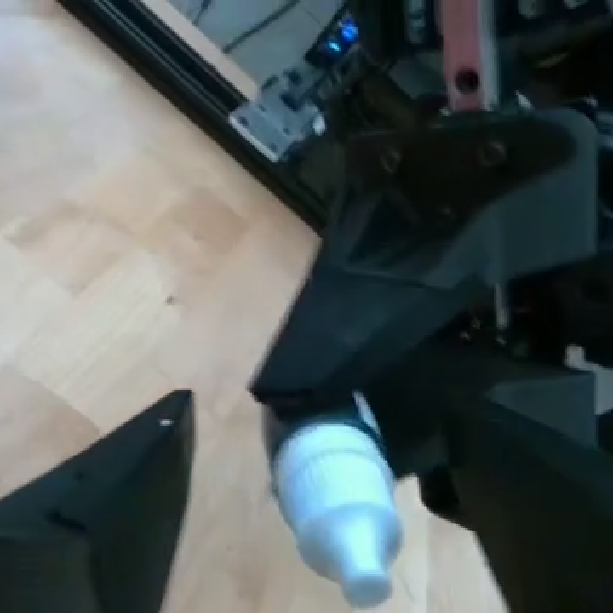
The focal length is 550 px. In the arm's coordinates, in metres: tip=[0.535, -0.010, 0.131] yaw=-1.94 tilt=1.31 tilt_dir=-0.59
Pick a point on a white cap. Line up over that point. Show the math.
White cap: at (332, 470)
Where the gripper would land: (317, 410)
Gap right in the picture ~ -0.011 m (measured parallel to the ground, though from here the point appears right of the landing spot)
Gap up in the picture ~ -0.026 m
Picture right, in the arm's axes = (cos(yaw), sin(yaw)) = (cos(-1.94), sin(-1.94)) = (-0.361, -0.933)
Picture up, in the arm's axes = (-sin(yaw), cos(yaw)) = (0.933, -0.361)
Move = gap right * picture right + gap up * picture up = -0.011 * (-0.361, -0.933) + (-0.026) * (0.933, -0.361) = (-0.020, 0.020) m
Goal = tip + move = (0.535, -0.010) + (-0.020, 0.020) = (0.515, 0.010) m
Distance to move = sqrt((-0.020)**2 + 0.020**2) = 0.028 m
Lined up before the move (within 0.02 m)? 0.028 >= 0.02, so no
